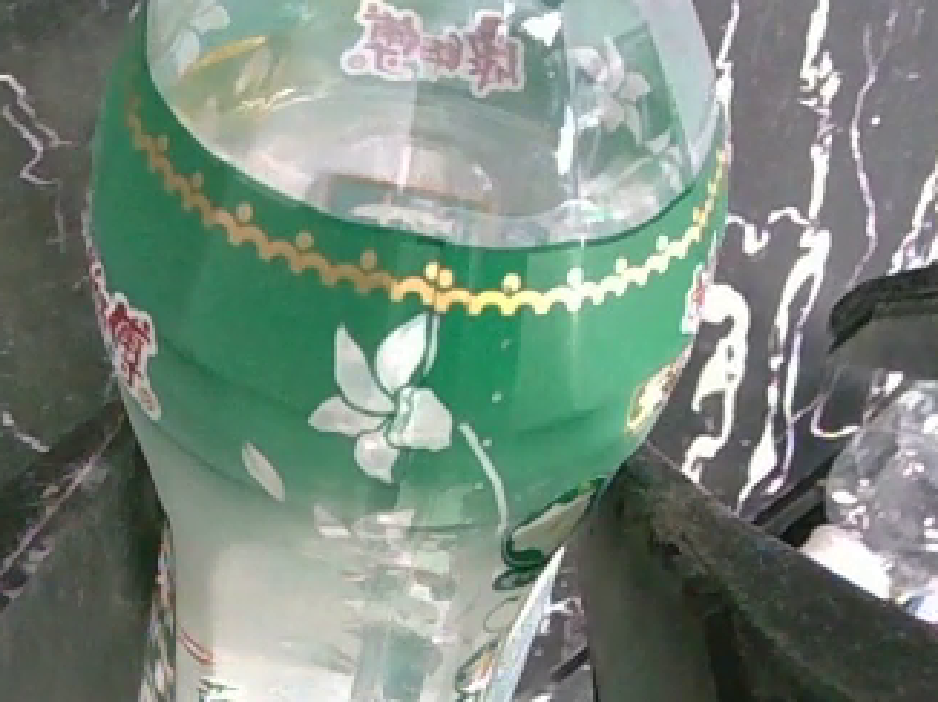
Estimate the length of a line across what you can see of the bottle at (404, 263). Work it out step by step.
True size ≈ 5.3 cm
Edges: (93, 262), (708, 265)
Apparent size = √((708 − 93)² + (265 − 262)²) = 615 px
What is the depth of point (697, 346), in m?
0.369
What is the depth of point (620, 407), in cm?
10.7
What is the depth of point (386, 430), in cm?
10.1
